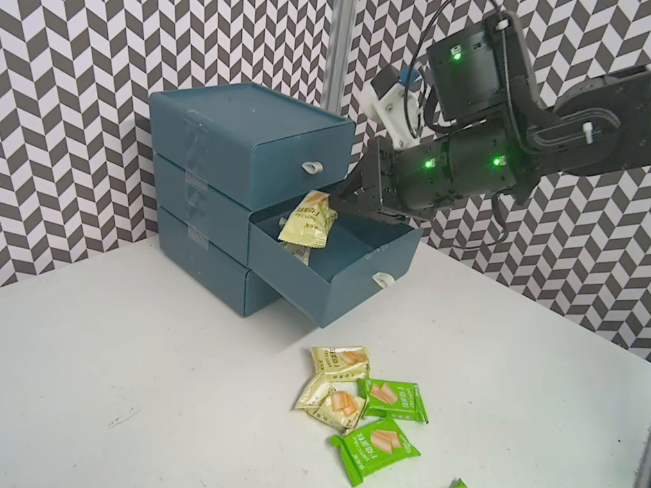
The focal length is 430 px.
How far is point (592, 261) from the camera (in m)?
0.692
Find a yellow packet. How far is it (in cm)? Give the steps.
Position in the image: (310, 222)
Endpoints: (300, 244), (321, 192)
Apparent size = sqrt((321 - 300)^2 + (244 - 192)^2) = 56 px
Real size: about 6.8 cm
Distance = focal length * real size / apparent size = 430 * 6.8 / 56 = 52.2 cm
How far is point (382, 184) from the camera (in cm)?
41.7
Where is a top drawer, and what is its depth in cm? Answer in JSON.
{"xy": [263, 145], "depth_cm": 47.9}
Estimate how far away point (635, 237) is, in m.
0.641
